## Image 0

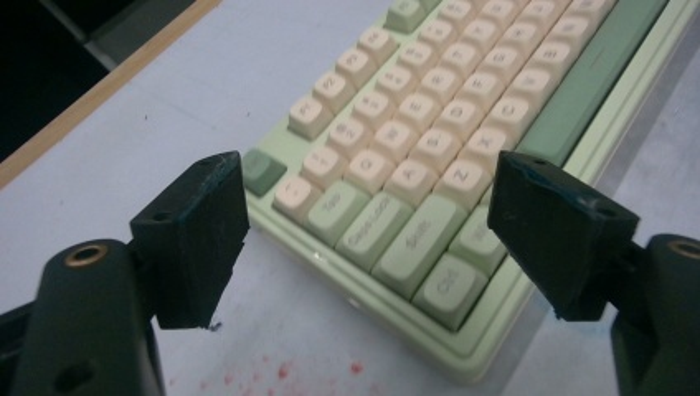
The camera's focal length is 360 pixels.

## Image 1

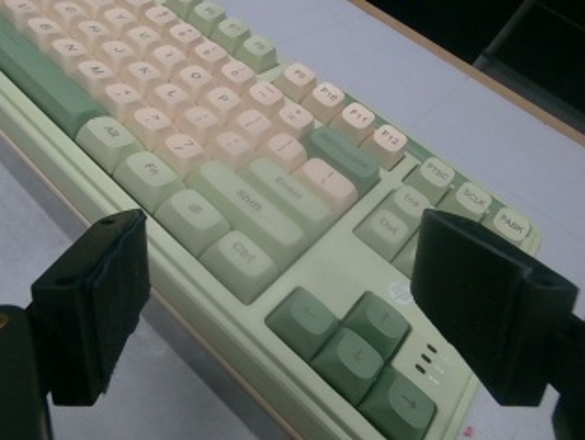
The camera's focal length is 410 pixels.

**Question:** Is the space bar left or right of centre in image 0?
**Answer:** right

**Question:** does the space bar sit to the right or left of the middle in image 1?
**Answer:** left

